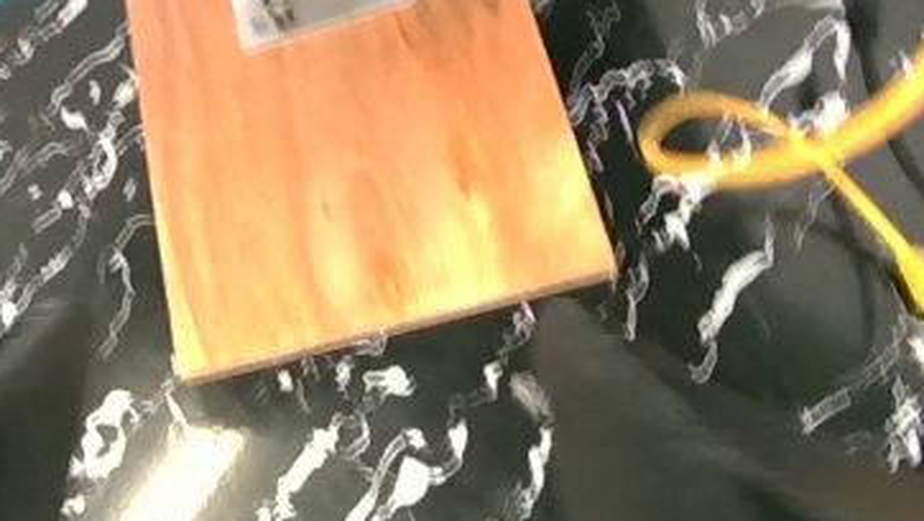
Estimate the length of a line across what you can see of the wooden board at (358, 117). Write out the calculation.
Physical size ~ 22.0 cm
Edge pixels: (152, 171), (550, 68)
Size in pixels = sqrt((550 - 152)**2 + (171 - 68)**2) = 411 px
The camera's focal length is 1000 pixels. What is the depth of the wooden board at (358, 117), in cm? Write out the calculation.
Distance from the camera = focal length * physical size / size in pixels = 1000 * 22.0 / 411 = 53.5 cm
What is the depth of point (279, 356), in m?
0.500
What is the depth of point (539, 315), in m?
0.487
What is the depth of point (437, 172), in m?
0.512
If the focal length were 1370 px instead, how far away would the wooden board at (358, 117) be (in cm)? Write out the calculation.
Distance from the camera = focal length * physical size / size in pixels = 1370 * 22.0 / 411 = 73.3 cm
